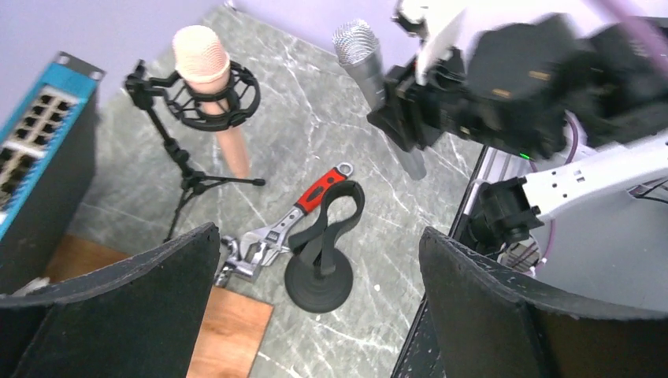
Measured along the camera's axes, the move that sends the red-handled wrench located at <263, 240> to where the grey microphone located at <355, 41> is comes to 139 mm right, 250 mm up and 174 mm back.
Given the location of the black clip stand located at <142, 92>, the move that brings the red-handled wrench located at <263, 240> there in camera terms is 91 mm left, 187 mm up and 193 mm back.
